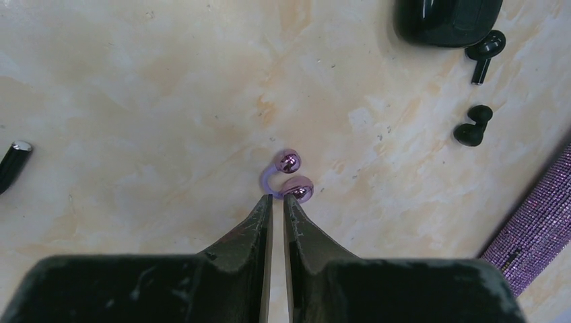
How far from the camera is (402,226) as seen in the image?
0.702 feet

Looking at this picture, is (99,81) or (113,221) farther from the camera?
(113,221)

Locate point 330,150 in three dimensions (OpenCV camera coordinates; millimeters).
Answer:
(25, -7, 166)

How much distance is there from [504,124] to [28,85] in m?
0.27

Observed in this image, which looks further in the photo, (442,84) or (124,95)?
(442,84)

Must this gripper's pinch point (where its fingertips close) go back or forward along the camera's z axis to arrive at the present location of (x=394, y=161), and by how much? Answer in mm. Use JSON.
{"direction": "forward", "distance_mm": 37}

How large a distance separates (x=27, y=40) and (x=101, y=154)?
0.159 feet

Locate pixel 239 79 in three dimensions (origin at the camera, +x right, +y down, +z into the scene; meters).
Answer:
(-0.021, -0.039, 0.134)

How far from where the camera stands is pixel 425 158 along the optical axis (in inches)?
7.62

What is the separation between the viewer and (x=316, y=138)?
160mm

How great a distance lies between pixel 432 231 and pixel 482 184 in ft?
0.17

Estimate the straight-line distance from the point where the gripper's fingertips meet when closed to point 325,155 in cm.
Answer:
4.1

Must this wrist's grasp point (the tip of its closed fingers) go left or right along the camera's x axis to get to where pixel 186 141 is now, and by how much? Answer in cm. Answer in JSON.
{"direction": "left", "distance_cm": 4.3}

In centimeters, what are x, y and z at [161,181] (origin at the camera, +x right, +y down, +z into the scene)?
(-6.1, 0.9, 14.2)

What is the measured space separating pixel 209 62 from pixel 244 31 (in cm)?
2.0

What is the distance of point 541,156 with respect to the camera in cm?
23.6

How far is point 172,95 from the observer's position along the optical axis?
128 mm

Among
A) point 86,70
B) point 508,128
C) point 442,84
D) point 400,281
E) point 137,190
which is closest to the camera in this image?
point 400,281

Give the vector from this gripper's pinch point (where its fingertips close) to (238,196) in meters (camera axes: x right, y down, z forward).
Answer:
(-0.022, -0.002, 0.010)

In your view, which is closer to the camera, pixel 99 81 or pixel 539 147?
pixel 99 81

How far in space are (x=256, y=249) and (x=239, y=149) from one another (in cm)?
7.3

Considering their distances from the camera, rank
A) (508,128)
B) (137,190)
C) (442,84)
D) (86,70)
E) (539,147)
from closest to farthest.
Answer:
(86,70) → (137,190) → (442,84) → (508,128) → (539,147)

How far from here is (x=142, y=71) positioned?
4.74 inches

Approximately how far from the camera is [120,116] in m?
0.12

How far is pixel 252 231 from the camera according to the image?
97 mm

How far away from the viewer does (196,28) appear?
120 mm

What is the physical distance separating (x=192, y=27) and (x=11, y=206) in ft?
0.36
